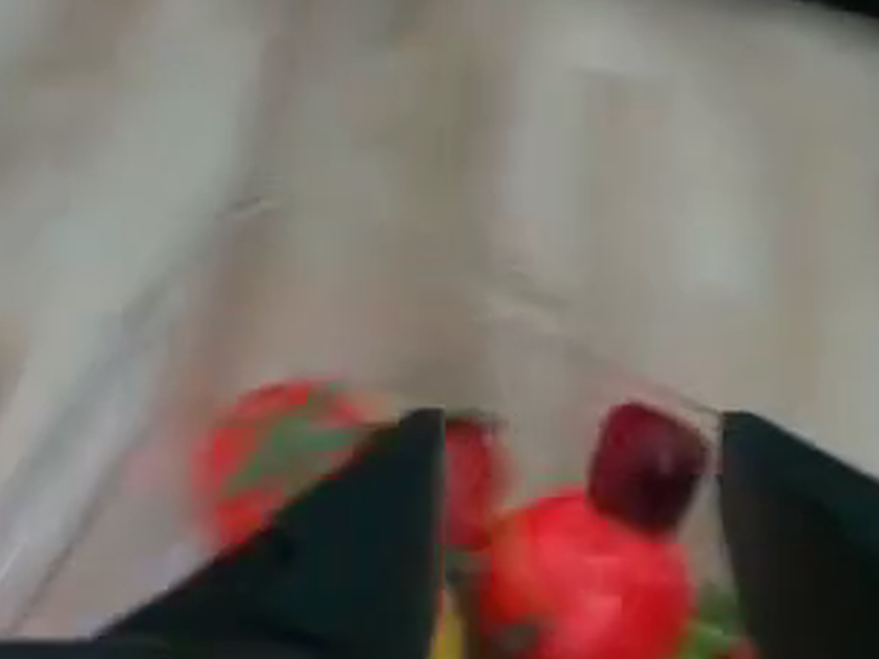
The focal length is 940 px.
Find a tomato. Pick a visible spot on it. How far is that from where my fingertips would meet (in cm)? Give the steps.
Where the fingertips would meet: at (586, 450), depth ≈ 11.0 cm
Tomato: at (585, 591), depth ≈ 24.6 cm
Forward = object depth - fingertip depth = 24.6 - 11.0 = 13.6 cm
Right of the fingertips ≈ 1.2 cm
Down from the fingertips ≈ 6.1 cm
Total distance = sqrt(forward^2 + right^2 + down^2) = sqrt(13.6^2 + 1.2^2 + 6.1^2) = 15.0 cm
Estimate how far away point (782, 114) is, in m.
0.433
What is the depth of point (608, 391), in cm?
33.8
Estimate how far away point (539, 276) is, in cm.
35.7
